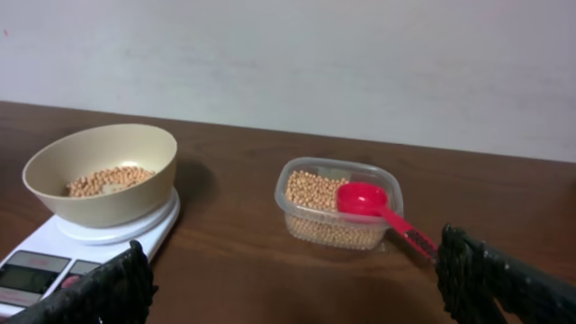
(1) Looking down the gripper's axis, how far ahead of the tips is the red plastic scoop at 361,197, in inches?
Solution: 10.0 inches
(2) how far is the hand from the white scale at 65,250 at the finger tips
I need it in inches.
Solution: 14.0 inches
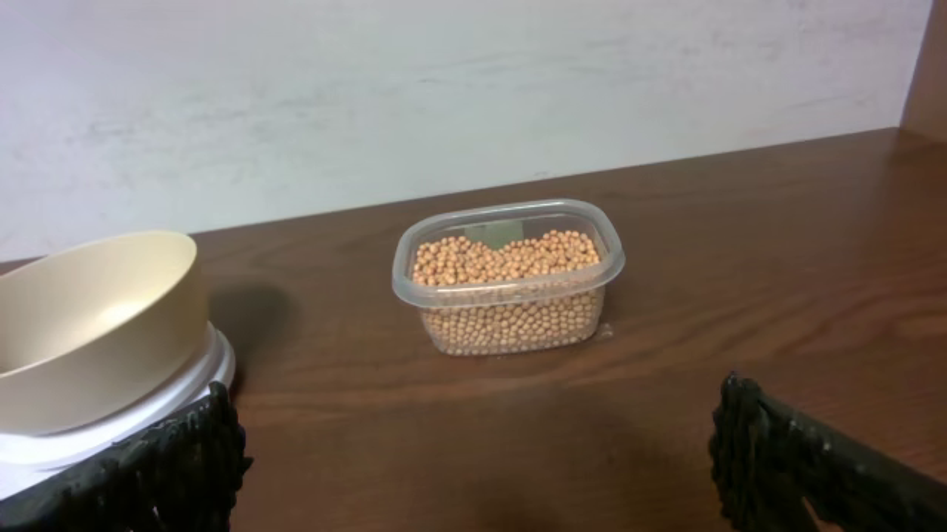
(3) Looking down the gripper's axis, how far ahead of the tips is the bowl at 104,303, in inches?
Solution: 10.1 inches
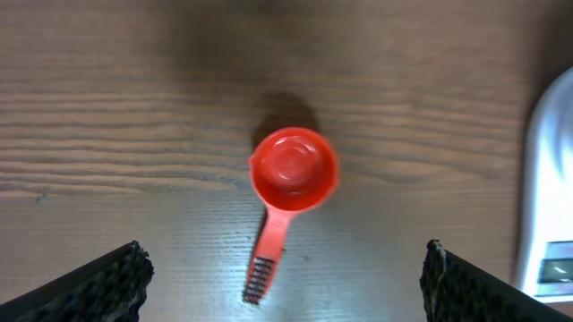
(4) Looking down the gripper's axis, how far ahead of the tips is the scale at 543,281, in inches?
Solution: 4.5 inches
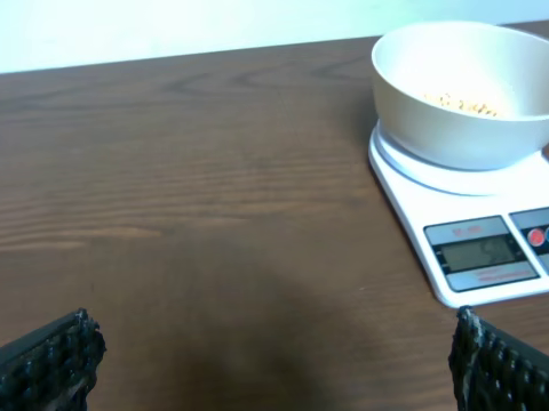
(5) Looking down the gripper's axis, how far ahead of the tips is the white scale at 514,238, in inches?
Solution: 6.7 inches
